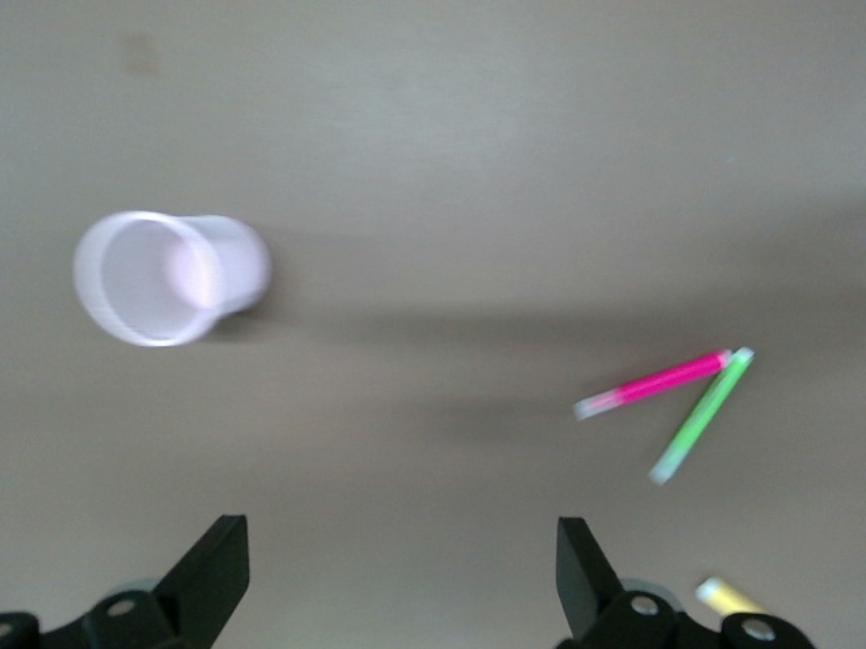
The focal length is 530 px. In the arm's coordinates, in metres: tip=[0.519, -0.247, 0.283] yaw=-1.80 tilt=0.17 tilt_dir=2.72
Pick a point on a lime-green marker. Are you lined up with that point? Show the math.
Lime-green marker: pixel (728, 377)
Going straight down, the gripper lands at: (436, 317)
Error right in the picture ≈ 0.244 m
Error up in the picture ≈ -0.052 m
Picture right, in the arm's axes = (cos(yaw), sin(yaw)) = (cos(-1.80), sin(-1.80)) = (-0.227, -0.974)
Picture up, in the arm's axes = (-sin(yaw), cos(yaw)) = (0.974, -0.227)
Move = error right × picture right + error up × picture up = 0.244 × (-0.227, -0.974) + (-0.052) × (0.974, -0.227) = (-0.106, -0.226) m
New position = tip + move = (0.519, -0.247) + (-0.106, -0.226) = (0.413, -0.473) m
Distance to move = √((-0.106)² + (-0.226)²) = 0.250 m
Lined up (within 0.02 m)? 0.250 ≥ 0.02, so no
